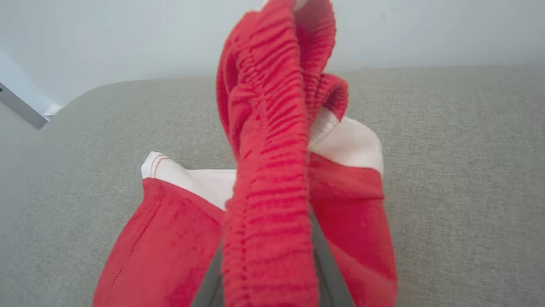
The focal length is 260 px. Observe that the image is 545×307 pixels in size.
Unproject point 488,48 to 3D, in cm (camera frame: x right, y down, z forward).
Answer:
(31.6, -15.4, 36.7)

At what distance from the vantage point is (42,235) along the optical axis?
0.304 metres

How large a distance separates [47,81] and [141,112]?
71.2cm

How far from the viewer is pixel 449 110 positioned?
0.226m

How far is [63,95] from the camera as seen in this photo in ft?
2.959

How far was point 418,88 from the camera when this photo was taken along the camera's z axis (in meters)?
0.262

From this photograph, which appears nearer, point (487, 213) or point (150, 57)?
point (487, 213)

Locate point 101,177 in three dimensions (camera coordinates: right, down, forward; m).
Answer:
(-0.214, 0.030, 0.331)

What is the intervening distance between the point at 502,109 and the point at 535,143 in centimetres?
4.4

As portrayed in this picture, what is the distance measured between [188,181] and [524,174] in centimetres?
26.3

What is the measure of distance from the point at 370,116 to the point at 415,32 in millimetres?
234

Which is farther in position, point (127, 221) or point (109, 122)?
point (109, 122)

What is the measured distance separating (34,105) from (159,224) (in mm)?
1109

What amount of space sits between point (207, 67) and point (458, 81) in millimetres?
478

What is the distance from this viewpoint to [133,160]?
32.9 cm

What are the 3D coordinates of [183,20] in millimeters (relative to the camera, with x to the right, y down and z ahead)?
(-168, -254, 517)

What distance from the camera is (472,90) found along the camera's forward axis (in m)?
0.237

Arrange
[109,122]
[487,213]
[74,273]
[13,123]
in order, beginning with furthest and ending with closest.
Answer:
1. [13,123]
2. [109,122]
3. [74,273]
4. [487,213]

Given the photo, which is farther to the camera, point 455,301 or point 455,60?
point 455,60

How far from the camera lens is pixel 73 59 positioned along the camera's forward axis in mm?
736

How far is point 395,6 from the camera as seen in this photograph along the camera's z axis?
1.233 feet

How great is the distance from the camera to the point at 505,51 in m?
0.361

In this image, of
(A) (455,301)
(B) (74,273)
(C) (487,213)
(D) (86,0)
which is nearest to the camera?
(A) (455,301)
